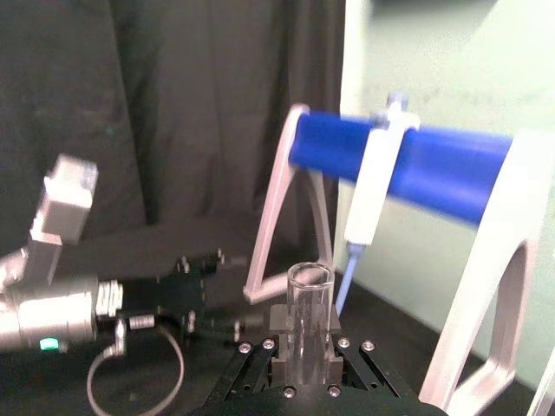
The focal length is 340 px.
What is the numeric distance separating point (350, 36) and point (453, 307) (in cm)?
72.8

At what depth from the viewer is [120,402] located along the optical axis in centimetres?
34.6

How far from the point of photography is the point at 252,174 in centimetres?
81.7

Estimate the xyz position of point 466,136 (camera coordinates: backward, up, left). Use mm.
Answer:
(-280, 60, -157)

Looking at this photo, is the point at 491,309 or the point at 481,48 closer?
the point at 481,48

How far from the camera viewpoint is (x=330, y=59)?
30.81 inches

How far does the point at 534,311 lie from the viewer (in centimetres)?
62.0

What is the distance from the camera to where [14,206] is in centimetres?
59.1

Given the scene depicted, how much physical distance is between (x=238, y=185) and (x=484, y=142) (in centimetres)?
60.2

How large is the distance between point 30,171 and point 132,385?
0.430 meters

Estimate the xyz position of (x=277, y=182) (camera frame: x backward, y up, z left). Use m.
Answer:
(-0.470, 0.036, -0.001)

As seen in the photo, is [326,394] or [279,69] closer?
[326,394]

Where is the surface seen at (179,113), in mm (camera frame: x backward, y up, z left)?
(-693, 195, 199)

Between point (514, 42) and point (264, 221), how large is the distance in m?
0.514

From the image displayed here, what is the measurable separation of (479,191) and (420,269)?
0.589m

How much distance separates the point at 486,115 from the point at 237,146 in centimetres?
49.9

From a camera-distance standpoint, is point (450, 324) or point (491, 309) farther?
point (491, 309)

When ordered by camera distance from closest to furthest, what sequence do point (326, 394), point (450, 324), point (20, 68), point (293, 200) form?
point (326, 394), point (450, 324), point (20, 68), point (293, 200)

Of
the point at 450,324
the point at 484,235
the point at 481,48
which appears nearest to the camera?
the point at 484,235

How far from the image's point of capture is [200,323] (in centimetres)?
31.7

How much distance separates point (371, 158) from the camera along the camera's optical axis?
30.9 centimetres

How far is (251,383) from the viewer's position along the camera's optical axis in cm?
11.8

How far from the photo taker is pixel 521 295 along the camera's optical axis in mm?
308
